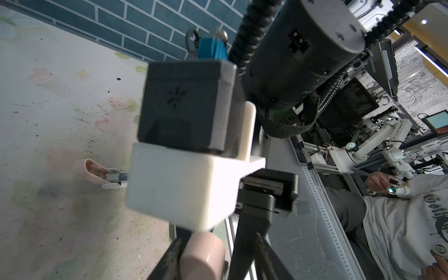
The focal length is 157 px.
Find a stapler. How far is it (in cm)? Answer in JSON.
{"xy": [203, 256], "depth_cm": 7.8}
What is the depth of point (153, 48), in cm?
49.9
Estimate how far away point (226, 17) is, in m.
0.459
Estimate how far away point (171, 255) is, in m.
0.077
